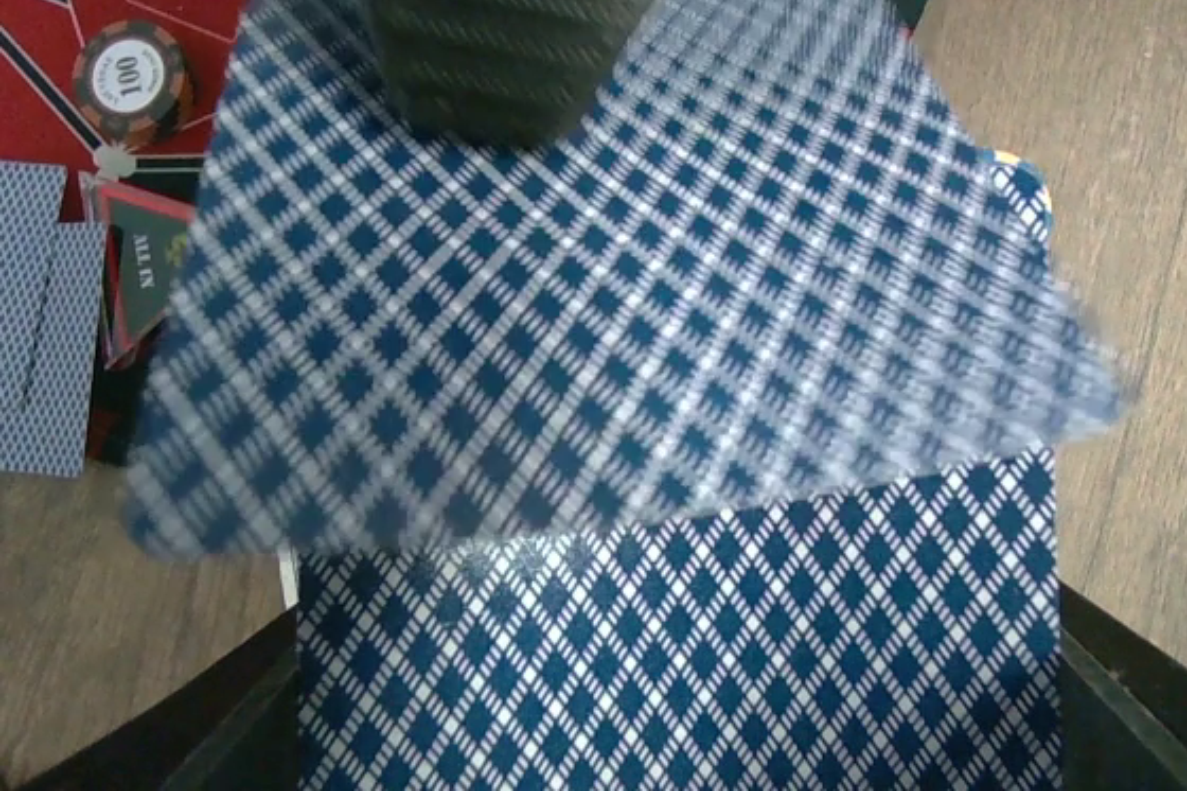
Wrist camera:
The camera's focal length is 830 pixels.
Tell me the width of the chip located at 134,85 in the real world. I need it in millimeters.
roughly 40 mm

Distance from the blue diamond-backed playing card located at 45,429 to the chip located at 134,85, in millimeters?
It comes to 120 mm.

